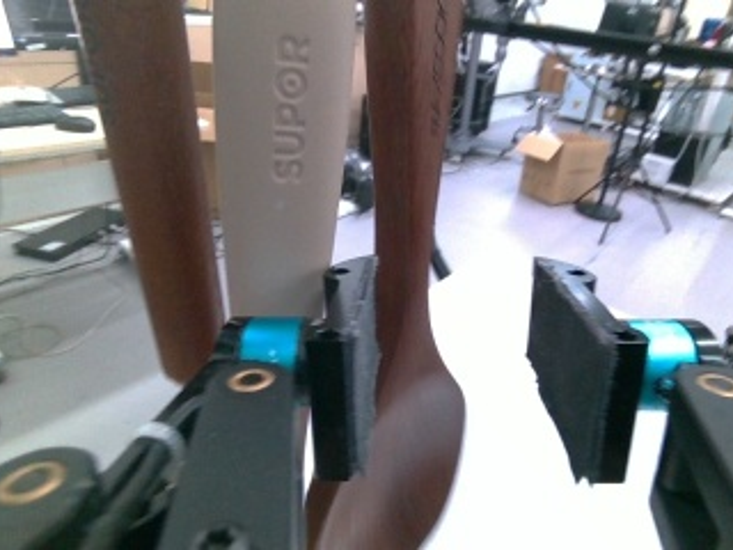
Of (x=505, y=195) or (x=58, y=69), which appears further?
(x=505, y=195)

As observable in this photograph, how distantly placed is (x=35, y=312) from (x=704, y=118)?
12.443ft

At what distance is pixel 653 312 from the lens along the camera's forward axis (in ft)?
6.39

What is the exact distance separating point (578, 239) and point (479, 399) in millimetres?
2247

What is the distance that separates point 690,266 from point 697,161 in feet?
4.33

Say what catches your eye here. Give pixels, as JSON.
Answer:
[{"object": "brown spoon", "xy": [408, 230]}]

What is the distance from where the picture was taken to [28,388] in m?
1.41

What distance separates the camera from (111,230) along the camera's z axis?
2190 millimetres

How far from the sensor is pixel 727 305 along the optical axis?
2.03 meters

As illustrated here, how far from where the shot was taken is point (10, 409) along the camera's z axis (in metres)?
1.35

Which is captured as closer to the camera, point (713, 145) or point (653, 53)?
point (653, 53)

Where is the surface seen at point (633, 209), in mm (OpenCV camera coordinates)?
(1690, -414, 3013)

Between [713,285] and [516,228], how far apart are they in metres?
0.97

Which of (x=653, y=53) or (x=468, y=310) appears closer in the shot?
(x=468, y=310)

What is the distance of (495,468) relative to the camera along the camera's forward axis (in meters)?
0.48

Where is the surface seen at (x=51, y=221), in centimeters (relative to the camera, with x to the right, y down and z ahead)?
(-133.2, -22.9, 221.2)

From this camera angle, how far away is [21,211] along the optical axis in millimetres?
1712

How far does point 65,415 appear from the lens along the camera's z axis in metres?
1.34
